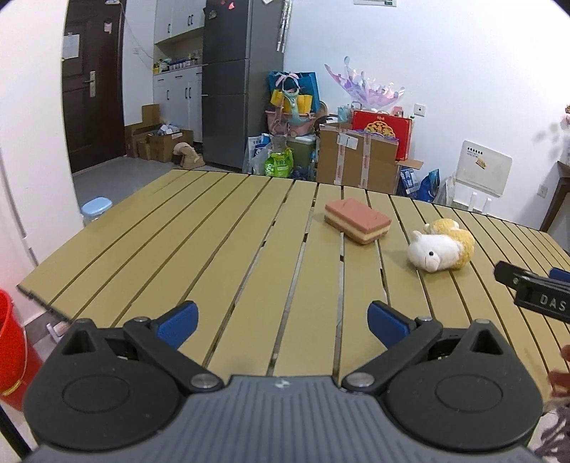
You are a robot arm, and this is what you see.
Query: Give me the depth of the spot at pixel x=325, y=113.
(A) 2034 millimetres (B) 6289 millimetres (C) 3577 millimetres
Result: (A) 2034 millimetres
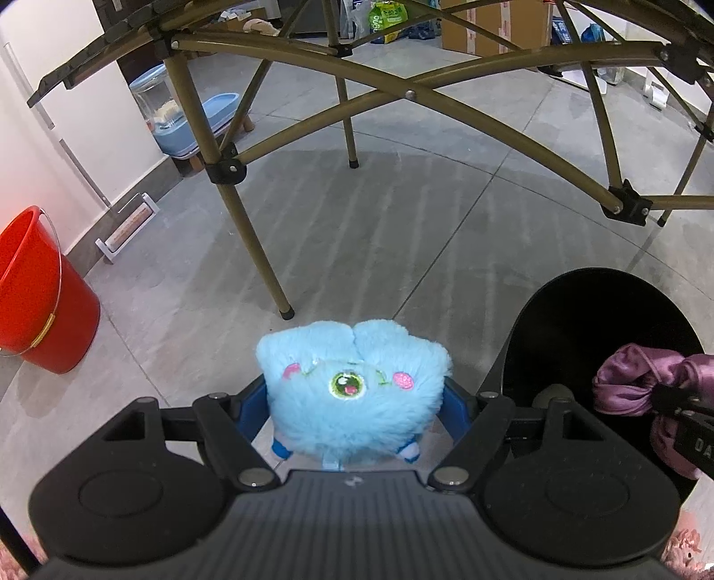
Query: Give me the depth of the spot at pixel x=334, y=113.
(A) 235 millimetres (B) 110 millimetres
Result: (A) 235 millimetres
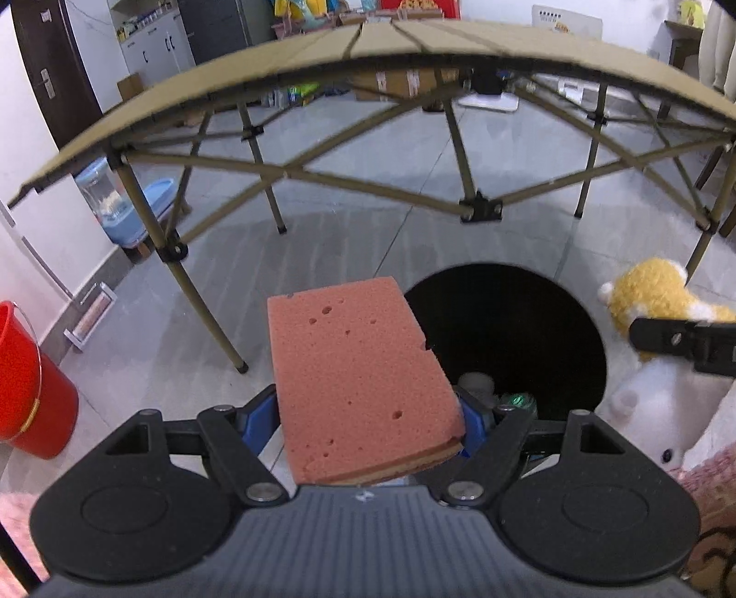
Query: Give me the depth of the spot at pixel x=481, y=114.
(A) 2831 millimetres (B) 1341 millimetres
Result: (B) 1341 millimetres
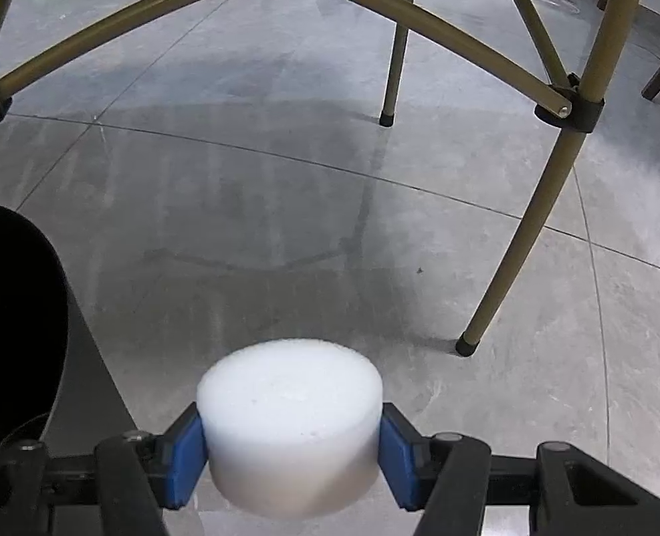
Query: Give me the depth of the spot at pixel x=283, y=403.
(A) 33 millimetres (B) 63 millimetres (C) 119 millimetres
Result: (C) 119 millimetres
